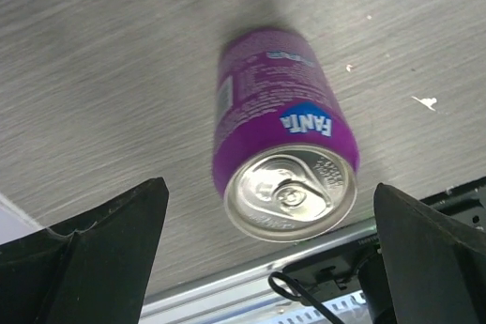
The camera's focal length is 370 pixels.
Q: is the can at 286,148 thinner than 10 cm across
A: yes
